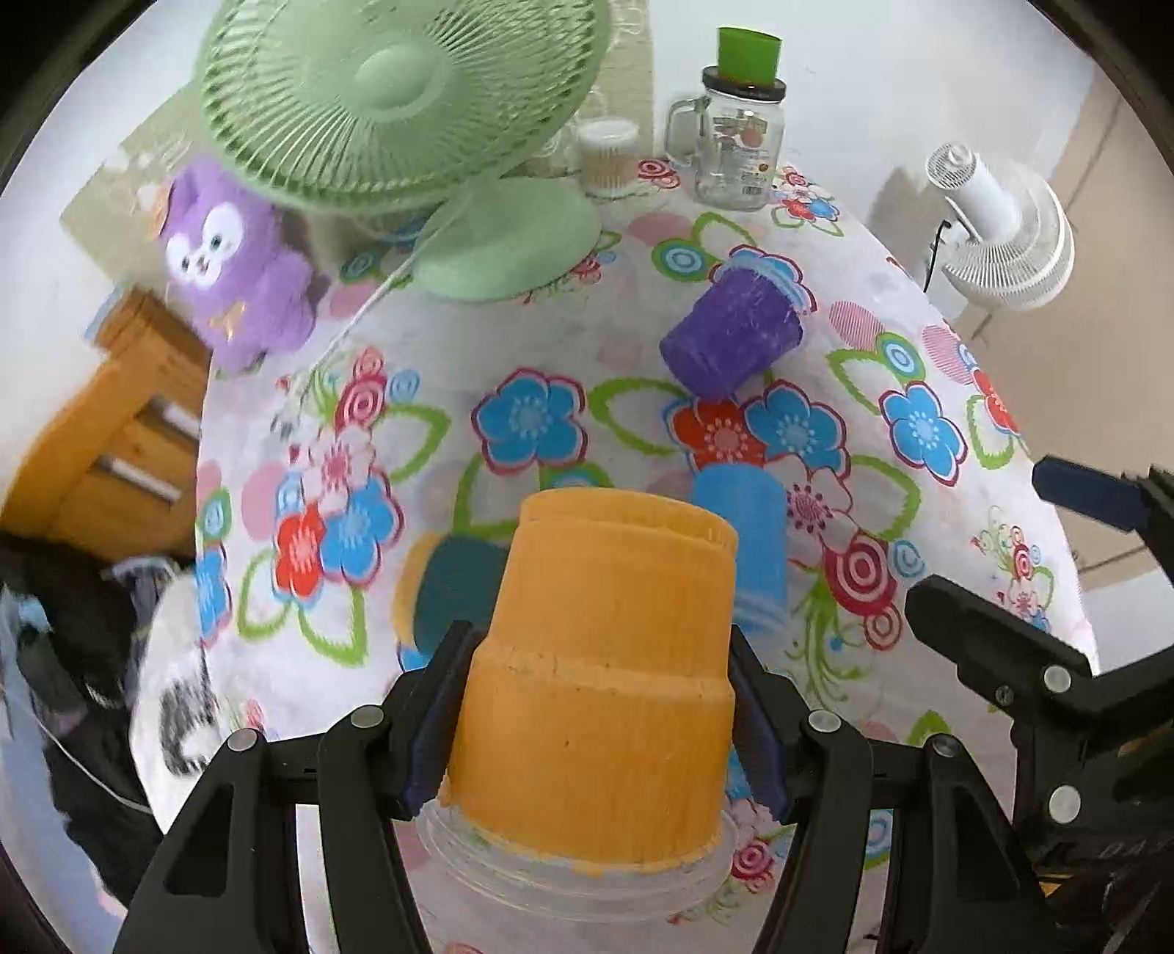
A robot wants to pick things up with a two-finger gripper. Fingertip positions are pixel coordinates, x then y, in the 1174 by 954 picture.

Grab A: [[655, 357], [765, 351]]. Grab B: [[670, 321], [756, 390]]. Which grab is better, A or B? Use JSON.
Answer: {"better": "B", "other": "finger_hits_object"}

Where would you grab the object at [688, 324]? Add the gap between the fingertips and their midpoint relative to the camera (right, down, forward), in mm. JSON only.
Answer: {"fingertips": [[691, 296], [777, 366]], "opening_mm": 73, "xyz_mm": [89, -114, 256]}

